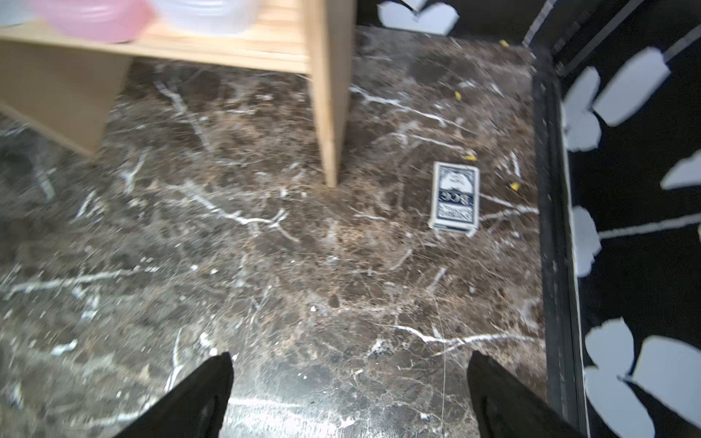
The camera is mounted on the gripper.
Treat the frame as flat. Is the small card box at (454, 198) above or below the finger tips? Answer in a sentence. The small card box at (454, 198) appears above the finger tips in the frame.
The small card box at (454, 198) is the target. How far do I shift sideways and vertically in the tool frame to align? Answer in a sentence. To line the gripper up with the small card box at (454, 198) in its own frame, it should move 153 mm right and 39 mm down.
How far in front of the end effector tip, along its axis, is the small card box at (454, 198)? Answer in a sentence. Ignoring sideways offset, the small card box is ahead of the fingertips along the gripper's pointing direction by 276 mm.
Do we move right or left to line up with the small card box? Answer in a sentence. In this image, the small card box sits on the gripper's right.
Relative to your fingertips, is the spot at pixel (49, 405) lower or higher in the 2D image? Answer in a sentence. In the 2D image, the spot at pixel (49, 405) appears lower than the fingertips.
